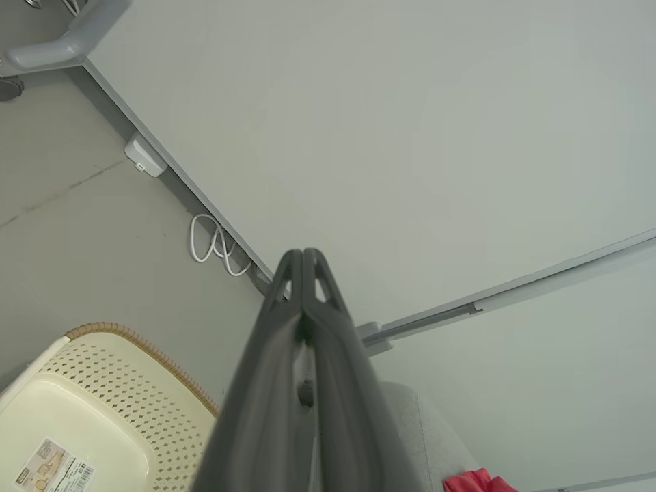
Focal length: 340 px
| direct distance the basket at pixel column 100, row 382–the spot at pixel column 482, row 431 | 125.7 centimeters. |
| farther from lens, the spot at pixel column 169, row 227 or the basket at pixel column 100, row 382 | The spot at pixel column 169, row 227. |
| camera depth of the spot at pixel column 547, row 252 | 80.7 centimeters. |
| the spot at pixel column 482, row 431 depth estimate | 122.3 centimeters. |
| the spot at pixel column 646, row 86 distance to camera | 58.9 centimeters. |
| the spot at pixel column 424, row 329 depth from viewpoint | 98.3 centimeters. |
